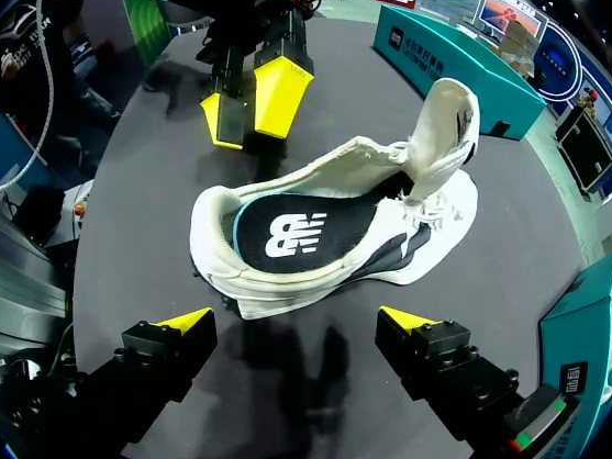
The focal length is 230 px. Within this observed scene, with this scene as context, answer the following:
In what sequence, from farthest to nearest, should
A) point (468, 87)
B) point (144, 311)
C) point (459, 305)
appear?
point (468, 87), point (459, 305), point (144, 311)

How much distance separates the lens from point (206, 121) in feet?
0.986

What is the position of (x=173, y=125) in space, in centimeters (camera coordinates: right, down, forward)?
(-20.8, -16.4, 29.7)

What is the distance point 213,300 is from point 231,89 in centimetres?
17.8

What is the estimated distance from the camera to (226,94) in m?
0.124

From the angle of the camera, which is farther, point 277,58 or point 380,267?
point 380,267

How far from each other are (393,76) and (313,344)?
0.514 metres

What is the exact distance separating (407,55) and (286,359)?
571 millimetres

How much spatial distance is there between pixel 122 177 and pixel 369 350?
14.90 inches

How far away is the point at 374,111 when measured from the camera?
1.076 ft

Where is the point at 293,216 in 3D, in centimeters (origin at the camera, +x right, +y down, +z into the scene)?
(-0.9, -0.9, 16.7)

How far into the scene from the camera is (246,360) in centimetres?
17.8

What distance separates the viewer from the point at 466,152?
3.37 inches

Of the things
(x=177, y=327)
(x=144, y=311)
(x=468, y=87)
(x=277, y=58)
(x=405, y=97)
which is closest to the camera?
(x=177, y=327)

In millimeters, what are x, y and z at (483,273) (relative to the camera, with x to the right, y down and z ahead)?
(221, 55, 222)

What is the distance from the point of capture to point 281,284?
133mm

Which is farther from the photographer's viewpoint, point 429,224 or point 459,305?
point 459,305

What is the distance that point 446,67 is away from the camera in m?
0.274

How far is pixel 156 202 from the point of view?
0.239 m

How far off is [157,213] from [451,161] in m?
0.280

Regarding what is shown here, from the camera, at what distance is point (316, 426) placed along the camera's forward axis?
6.04 inches

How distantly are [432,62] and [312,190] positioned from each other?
15.33 inches

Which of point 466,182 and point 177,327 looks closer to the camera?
point 177,327
